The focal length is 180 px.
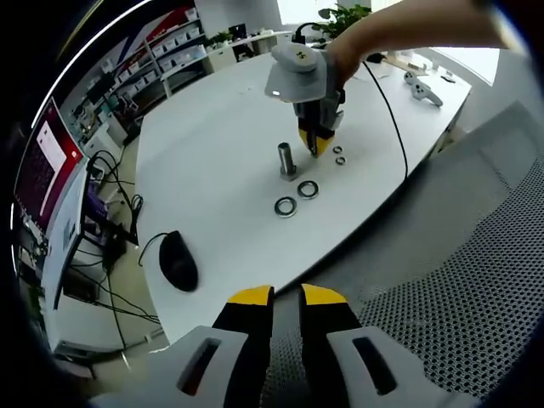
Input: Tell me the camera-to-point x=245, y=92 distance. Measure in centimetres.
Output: 55.0 centimetres
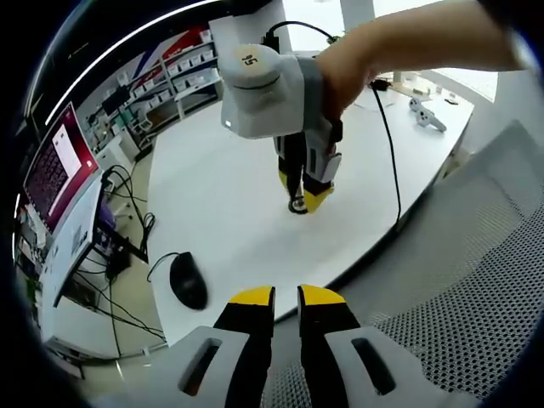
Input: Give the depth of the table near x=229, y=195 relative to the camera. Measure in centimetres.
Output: 37.5 centimetres
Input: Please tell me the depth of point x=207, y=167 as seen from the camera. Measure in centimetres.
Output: 45.7 centimetres
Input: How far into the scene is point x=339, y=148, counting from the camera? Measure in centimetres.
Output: 41.5 centimetres
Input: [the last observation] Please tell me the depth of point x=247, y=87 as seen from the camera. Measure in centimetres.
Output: 8.3 centimetres
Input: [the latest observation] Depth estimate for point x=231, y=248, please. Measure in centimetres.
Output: 29.9 centimetres
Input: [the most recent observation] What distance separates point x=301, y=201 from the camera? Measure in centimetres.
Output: 26.4 centimetres
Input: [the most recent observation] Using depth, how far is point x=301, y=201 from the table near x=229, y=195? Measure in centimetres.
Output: 17.9 centimetres
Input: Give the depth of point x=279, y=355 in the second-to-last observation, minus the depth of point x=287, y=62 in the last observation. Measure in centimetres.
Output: 8.2 centimetres
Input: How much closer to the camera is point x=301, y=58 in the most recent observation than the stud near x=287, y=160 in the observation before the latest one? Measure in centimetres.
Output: 17.8 centimetres
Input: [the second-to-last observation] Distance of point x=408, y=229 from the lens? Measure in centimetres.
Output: 23.2 centimetres
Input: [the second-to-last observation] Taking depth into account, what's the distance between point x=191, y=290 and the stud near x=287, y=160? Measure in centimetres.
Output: 25.9 centimetres
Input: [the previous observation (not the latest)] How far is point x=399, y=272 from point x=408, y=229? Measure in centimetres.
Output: 7.2 centimetres
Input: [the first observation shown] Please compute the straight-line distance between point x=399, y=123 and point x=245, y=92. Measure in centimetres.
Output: 51.7 centimetres
